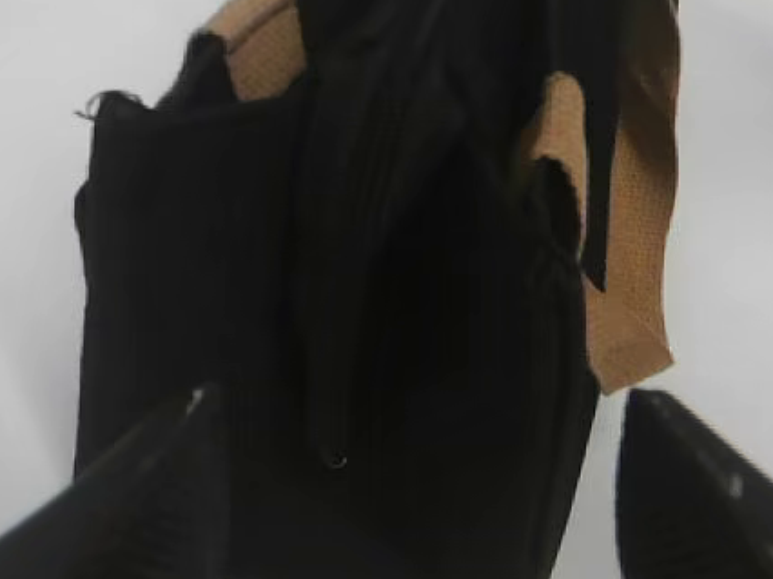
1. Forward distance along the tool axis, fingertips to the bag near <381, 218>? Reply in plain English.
3.3in or so.
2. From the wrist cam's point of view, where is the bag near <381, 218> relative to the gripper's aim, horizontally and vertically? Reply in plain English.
Jog 0.3in to the left and 0.2in up.
